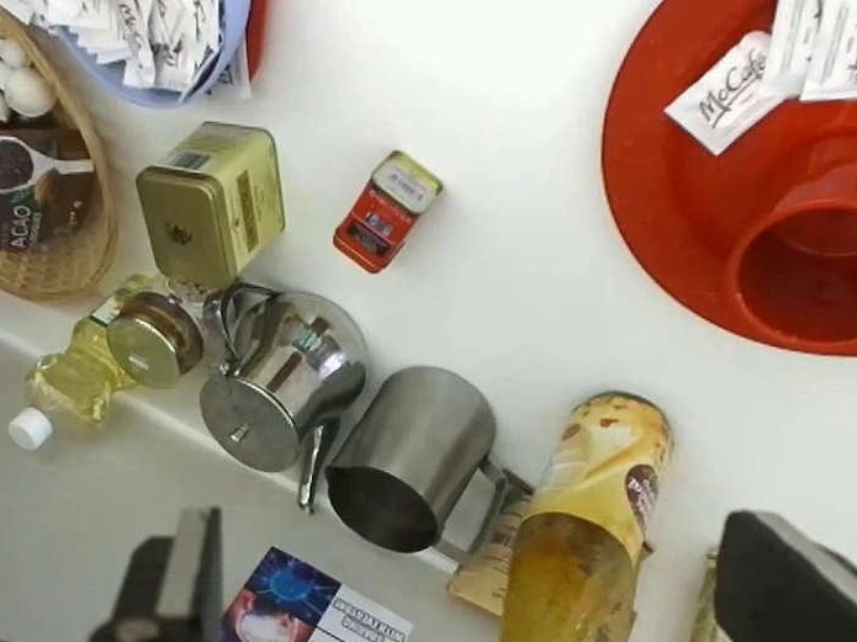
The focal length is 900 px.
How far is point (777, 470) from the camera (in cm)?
66.0
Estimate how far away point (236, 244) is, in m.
0.672
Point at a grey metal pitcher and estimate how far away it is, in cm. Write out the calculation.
Pixel: (422, 430)
Endpoints: (380, 547), (482, 394)
Span in pixels = sqrt((482 - 380)^2 + (547 - 394)^2) = 184 px
Physical span: about 15.3 cm
Distance = focal length * physical span / span in pixels = 900 * 15.3 / 184 = 74.8 cm
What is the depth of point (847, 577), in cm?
13.3
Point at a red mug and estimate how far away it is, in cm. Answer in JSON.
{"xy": [835, 264], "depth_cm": 53.6}
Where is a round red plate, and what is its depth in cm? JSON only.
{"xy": [656, 233], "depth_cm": 58.2}
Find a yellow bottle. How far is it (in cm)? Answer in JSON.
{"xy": [572, 556], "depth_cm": 59.4}
